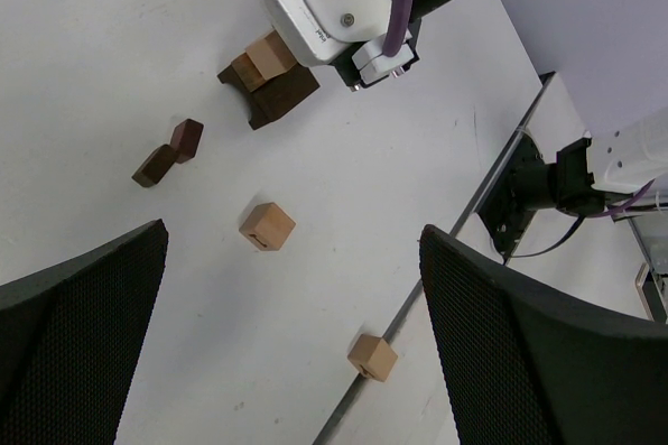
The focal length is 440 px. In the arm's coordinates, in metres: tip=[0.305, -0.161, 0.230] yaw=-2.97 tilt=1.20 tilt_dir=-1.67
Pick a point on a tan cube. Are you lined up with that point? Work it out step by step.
Tan cube: at (268, 226)
Where the gripper would land if lowered vertically: (133, 256)
Error right in the image: about 0.099 m
Error up in the image: about 0.027 m
Image right, in the arm's axes = (cos(yaw), sin(yaw)) = (cos(-2.97), sin(-2.97)) = (-0.985, -0.171)
Image up, in the arm's axes = (-sin(yaw), cos(yaw)) = (0.171, -0.985)
Move = error right * image right + error up * image up = 0.099 * (-0.985, -0.171) + 0.027 * (0.171, -0.985) = (-0.093, -0.044) m
Goal = tip + move = (0.305, -0.161) + (-0.093, -0.044) = (0.212, -0.205) m
Distance to move = sqrt((-0.093)^2 + (-0.044)^2) = 0.103 m
Lined up (within 0.02 m)? 0.103 >= 0.02, so no
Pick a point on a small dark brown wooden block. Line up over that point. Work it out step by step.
Small dark brown wooden block: at (164, 158)
Where the gripper would land if lowered vertically: (133, 256)
Error right in the image: about 0.007 m
Error up in the image: about 0.071 m
Image right, in the arm's axes = (cos(yaw), sin(yaw)) = (cos(-2.97), sin(-2.97)) = (-0.985, -0.171)
Image up, in the arm's axes = (-sin(yaw), cos(yaw)) = (0.171, -0.985)
Move = error right * image right + error up * image up = 0.007 * (-0.985, -0.171) + 0.071 * (0.171, -0.985) = (0.005, -0.071) m
Goal = tip + move = (0.305, -0.161) + (0.005, -0.071) = (0.310, -0.232) m
Distance to move = sqrt(0.005^2 + (-0.071)^2) = 0.071 m
Lined up to begin with (within 0.02 m)? 0.071 >= 0.02, so no
